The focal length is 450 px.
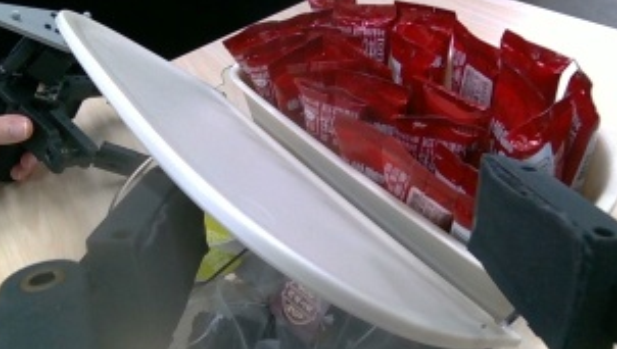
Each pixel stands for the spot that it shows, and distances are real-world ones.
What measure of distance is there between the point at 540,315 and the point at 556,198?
0.020 metres

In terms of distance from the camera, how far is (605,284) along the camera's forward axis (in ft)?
0.219

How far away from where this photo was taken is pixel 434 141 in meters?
0.139

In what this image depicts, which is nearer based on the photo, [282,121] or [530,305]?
[530,305]

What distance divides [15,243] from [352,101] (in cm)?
31.9

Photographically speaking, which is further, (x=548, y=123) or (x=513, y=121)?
(x=513, y=121)

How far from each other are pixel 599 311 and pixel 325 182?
10.3 centimetres

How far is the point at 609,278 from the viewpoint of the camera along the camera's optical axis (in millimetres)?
67

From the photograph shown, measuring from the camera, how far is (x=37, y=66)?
12.92 inches

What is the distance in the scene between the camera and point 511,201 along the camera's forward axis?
0.081 metres

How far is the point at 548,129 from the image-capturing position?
4.82 inches

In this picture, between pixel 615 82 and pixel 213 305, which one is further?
pixel 615 82

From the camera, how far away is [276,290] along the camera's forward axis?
161mm

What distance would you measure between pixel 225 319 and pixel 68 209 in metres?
0.260

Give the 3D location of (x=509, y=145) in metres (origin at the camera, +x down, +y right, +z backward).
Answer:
(-0.008, 0.054, -0.119)

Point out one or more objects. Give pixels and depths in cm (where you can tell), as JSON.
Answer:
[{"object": "white lid", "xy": [278, 209]}, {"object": "white tray", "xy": [609, 174], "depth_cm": 13.0}]

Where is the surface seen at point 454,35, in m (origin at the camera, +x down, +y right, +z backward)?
(-0.053, 0.055, -0.167)

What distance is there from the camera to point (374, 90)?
0.154m
